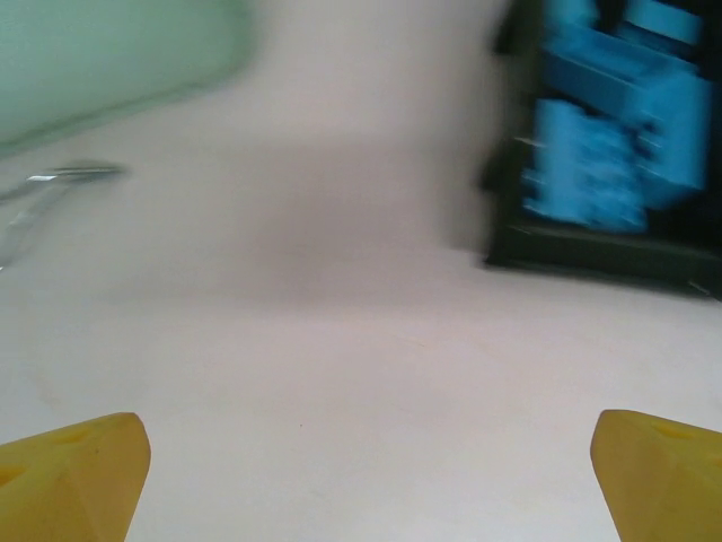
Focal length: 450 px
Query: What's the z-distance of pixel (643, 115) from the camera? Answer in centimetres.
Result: Pixel (643, 115) sits about 22.5 cm away.
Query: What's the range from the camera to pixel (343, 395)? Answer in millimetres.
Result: I'd estimate 223 mm.
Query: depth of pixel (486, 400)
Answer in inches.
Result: I'd say 8.8 in.
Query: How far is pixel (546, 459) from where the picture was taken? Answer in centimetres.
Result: 21.8 cm from the camera.
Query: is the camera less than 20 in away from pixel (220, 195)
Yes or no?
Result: yes
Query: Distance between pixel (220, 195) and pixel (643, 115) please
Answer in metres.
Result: The distance is about 0.227 m.
